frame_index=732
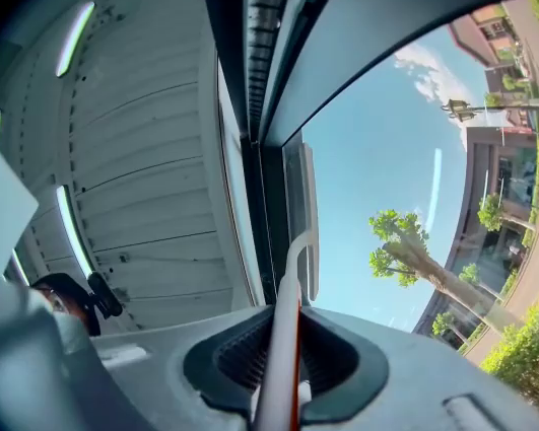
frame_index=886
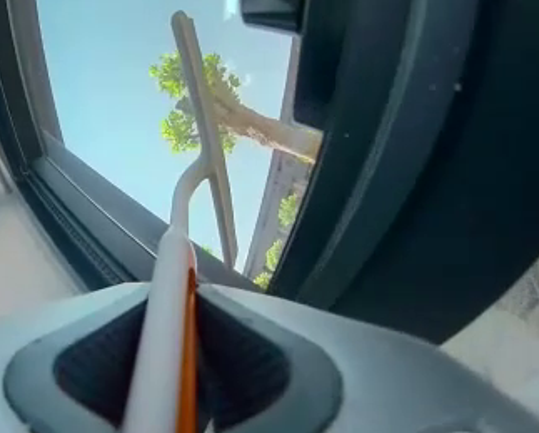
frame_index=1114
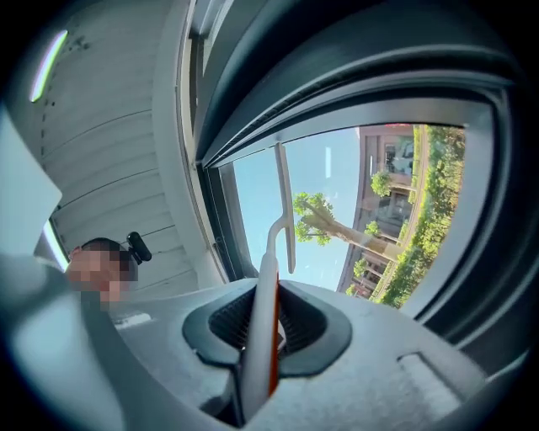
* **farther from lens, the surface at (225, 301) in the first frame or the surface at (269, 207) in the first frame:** The surface at (225, 301) in the first frame.
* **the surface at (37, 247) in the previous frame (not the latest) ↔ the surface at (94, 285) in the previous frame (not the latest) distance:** 0.6 ft.
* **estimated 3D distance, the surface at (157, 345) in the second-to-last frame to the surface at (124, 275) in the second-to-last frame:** 1.2 ft.
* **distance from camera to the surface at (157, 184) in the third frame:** 3.7 ft.
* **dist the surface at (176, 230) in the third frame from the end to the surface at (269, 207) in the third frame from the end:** 4.5 ft.
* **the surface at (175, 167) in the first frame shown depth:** 4.2 ft.
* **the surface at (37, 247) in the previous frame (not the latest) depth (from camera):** 1.3 ft.
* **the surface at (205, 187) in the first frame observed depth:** 4.4 ft.
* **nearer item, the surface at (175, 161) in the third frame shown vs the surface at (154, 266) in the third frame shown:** The surface at (175, 161) in the third frame shown.
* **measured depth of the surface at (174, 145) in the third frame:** 3.1 ft.
